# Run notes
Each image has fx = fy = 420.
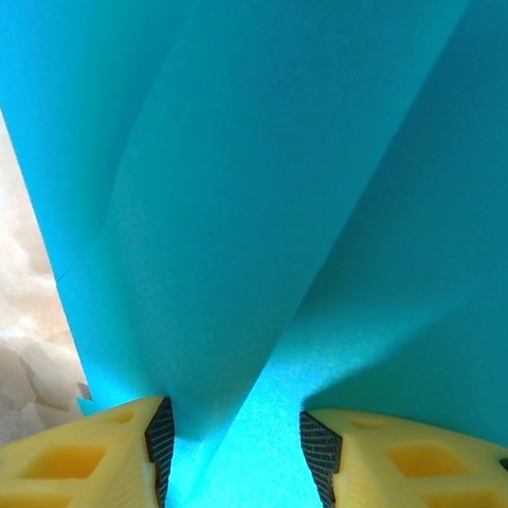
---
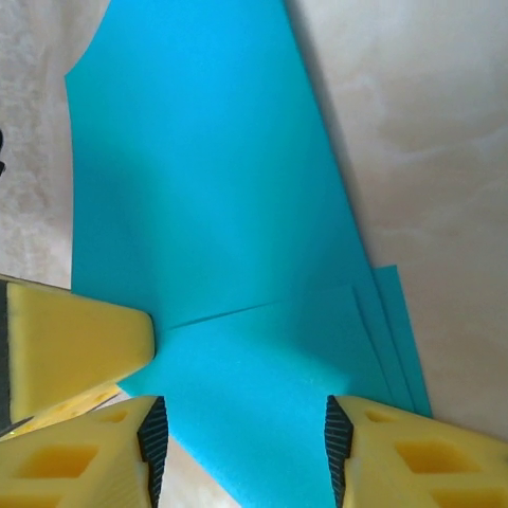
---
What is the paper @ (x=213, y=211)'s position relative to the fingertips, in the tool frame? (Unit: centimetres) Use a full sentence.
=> To bring the fingertips to the paper @ (x=213, y=211), the gripper must move 0.9 cm to the left, 3.2 cm up and 4.5 cm forward.
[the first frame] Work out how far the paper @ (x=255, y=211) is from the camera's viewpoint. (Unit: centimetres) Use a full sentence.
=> Along the camera's viewing axis, the paper @ (x=255, y=211) is 6.6 cm out.
